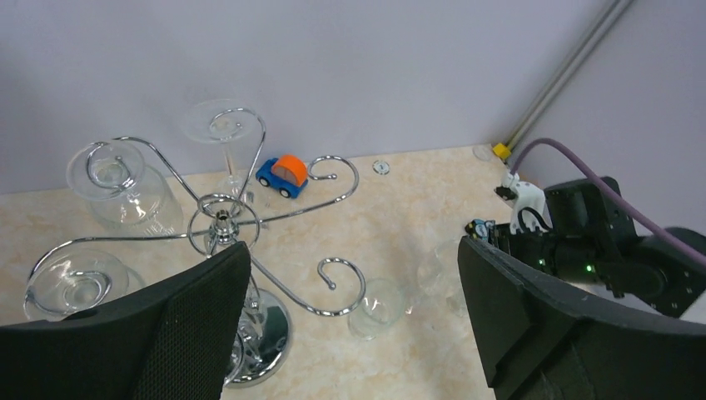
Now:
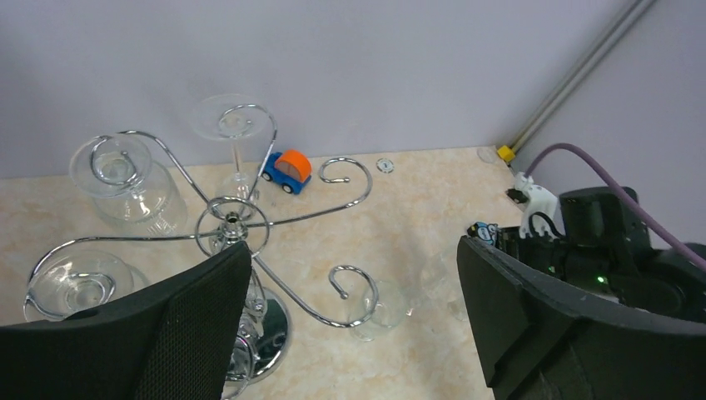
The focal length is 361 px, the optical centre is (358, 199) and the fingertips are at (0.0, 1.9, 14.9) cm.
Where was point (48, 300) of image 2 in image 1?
[47, 296]
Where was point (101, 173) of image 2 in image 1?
[96, 178]
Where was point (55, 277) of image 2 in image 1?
[54, 274]
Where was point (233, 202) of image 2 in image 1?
[224, 202]
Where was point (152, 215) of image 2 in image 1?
[148, 217]
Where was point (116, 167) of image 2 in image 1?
[111, 172]
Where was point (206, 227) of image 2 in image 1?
[198, 226]
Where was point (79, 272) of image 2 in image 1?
[77, 270]
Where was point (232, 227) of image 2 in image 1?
[223, 225]
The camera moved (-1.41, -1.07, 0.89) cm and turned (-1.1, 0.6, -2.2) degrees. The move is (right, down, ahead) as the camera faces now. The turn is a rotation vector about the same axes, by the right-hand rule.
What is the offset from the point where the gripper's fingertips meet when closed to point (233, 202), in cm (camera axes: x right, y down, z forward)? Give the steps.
In image 1: (224, 202)
Lens distortion: small
With the camera's turn undone = (224, 202) rotated by (1.1, -0.6, 2.2) degrees = (220, 190)
Shift in x = 220 − 233 = -13 px
Pixels from centre = 220 − 358 = -138 px
Depth = (focal length × move right − pixels from centre × move ahead) ÷ shift = (361 × (-1.41) − (-138) × 0.89) ÷ (-13) = (-509.01 − (-122.82)) ÷ (-13) = -386.19 ÷ (-13) = 29.7 cm
Right of the camera = (x − centre x) × depth ÷ focal length = (233 − 358) × 29.7 ÷ 361 = -10.3 cm
Down from the camera = (y − centre y) × depth ÷ focal length = (202 − 199) × 29.7 ÷ 361 = 0.2 cm
From the fingertips = (right, down, depth) − fingertips = (-10.3, 0.2, 29.7) − (0.0, 1.9, 14.9) = (-10.3, -1.7, 14.8) cm
Would closing now pinch that exact spot? no
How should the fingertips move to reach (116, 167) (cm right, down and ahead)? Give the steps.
In image 1: (111, 172)
Lens distortion: small
With the camera's turn undone = (111, 172) rotated by (1.1, -0.6, 2.2) degrees = (106, 155)
Shift in y = 155 − 167 = -12 px
Pixels from centre = 155 − 199 = -44 px
Depth = (focal length × move down − pixels from centre × move ahead) ÷ shift = (361 × (-1.07) − (-44) × 0.89) ÷ (-12) = (-386.27 − (-39.16)) ÷ (-12) = -347.11 ÷ (-12) = 28.9 cm
Right of the camera ≈ -19.7 cm
Down from the camera ≈ -2.6 cm
From the fingertips = (right, down, depth) − fingertips = (-19.7, -2.6, 28.9) − (0.0, 1.9, 14.9) = (-19.7, -4.5, 14.0) cm
Would closing now pinch that exact spot? no
